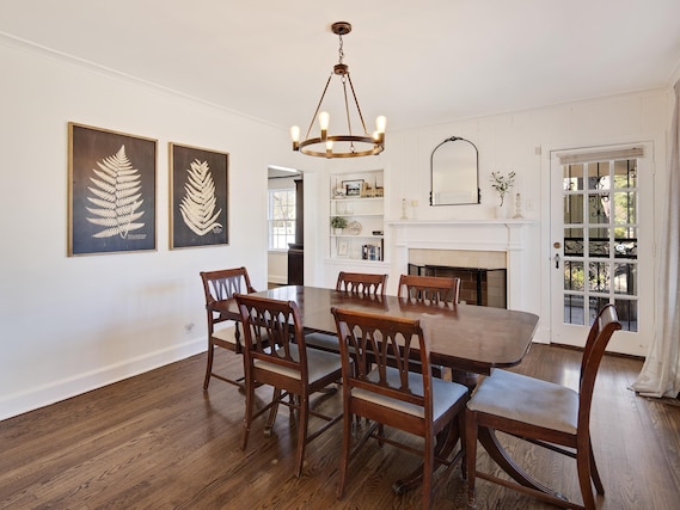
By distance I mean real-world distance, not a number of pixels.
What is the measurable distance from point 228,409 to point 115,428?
0.72m

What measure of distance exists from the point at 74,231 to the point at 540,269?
14.6ft

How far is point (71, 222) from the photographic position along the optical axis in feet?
9.91

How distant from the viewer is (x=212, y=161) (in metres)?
4.15

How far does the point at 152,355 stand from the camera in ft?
12.0

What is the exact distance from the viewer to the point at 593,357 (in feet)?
5.57

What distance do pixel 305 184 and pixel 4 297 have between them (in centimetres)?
387

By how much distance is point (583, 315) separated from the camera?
436 cm

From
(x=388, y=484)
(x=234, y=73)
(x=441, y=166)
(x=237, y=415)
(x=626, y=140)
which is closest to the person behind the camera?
(x=388, y=484)

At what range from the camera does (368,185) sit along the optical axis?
18.7ft

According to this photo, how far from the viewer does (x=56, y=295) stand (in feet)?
9.79

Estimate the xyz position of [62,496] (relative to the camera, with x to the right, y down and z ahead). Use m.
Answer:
(-1.36, 1.18, 1.93)

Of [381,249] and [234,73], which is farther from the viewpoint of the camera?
[381,249]

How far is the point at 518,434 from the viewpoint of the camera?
183 cm

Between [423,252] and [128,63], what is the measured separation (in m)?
3.67

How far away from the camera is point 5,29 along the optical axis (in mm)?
2520

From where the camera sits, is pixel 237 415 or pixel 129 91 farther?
pixel 129 91

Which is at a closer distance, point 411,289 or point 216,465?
point 216,465

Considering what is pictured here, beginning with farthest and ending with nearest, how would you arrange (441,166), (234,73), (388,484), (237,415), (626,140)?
1. (441,166)
2. (626,140)
3. (234,73)
4. (237,415)
5. (388,484)

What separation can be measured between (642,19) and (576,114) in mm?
1701

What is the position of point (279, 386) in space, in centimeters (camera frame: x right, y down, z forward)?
(-35, 74, 229)

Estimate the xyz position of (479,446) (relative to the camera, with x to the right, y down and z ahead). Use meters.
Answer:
(0.82, 1.13, 2.44)

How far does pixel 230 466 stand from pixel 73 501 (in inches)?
29.1
